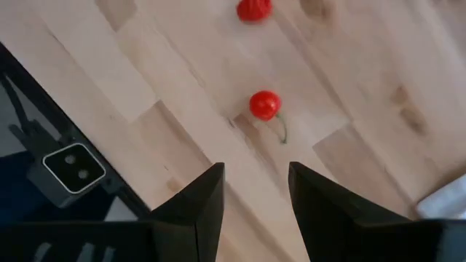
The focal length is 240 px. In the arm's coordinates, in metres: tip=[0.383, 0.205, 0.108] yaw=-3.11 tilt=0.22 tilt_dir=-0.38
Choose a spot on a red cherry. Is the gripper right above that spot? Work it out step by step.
Red cherry: at (265, 104)
Going straight down, the gripper lands at: (274, 120)
Offset right in the image: about -0.007 m
Offset up in the image: about 0.017 m
Image right, in the arm's axes = (cos(yaw), sin(yaw)) = (cos(-3.11), sin(-3.11)) = (-1.000, -0.032)
Image up, in the arm's axes = (-sin(yaw), cos(yaw)) = (0.032, -1.000)
Move = offset right * image right + offset up * image up = -0.007 * (-1.000, -0.032) + 0.017 * (0.032, -1.000) = (0.008, -0.017) m
New position = tip + move = (0.383, 0.205) + (0.008, -0.017) = (0.391, 0.188) m
Distance to move = sqrt(0.008^2 + (-0.017)^2) = 0.019 m
Lined up (within 0.02 m)? 0.019 < 0.02, so yes
